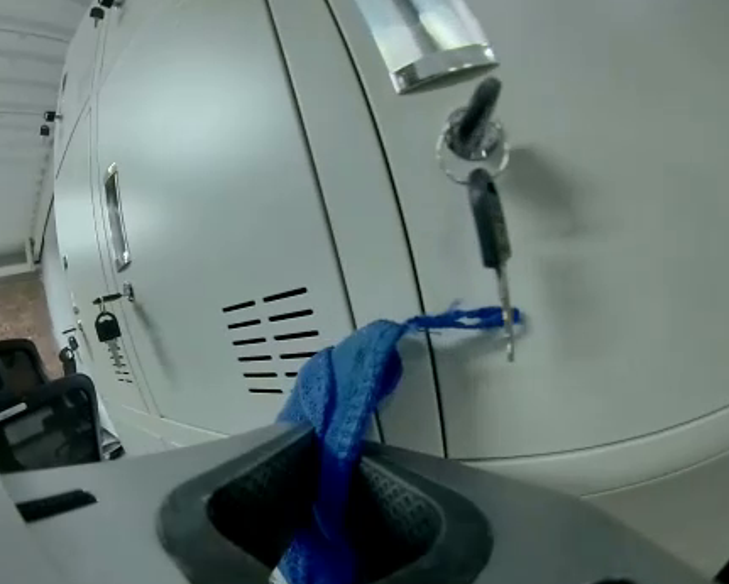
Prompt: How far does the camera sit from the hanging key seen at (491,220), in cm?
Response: It's about 6.1 cm away.

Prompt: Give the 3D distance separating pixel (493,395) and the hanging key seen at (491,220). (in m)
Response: ~0.078 m

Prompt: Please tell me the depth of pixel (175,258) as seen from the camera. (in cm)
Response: Looks like 15.6 cm.

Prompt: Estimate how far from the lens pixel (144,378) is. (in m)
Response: Pixel (144,378) sits about 0.214 m away.

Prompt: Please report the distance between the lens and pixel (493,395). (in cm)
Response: Roughly 10.2 cm from the viewpoint.

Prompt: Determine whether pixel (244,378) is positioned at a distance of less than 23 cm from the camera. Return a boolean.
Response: True

